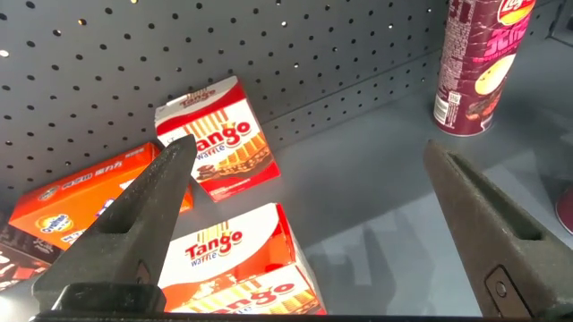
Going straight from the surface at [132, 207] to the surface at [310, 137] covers 0.361 m.
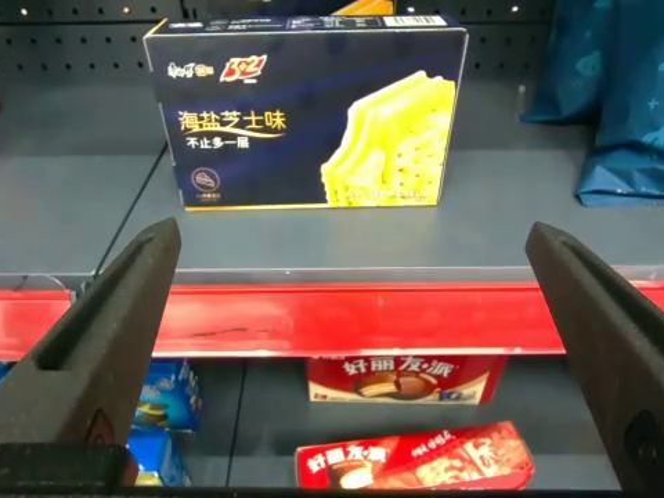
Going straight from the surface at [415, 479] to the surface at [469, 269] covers 0.308 m.
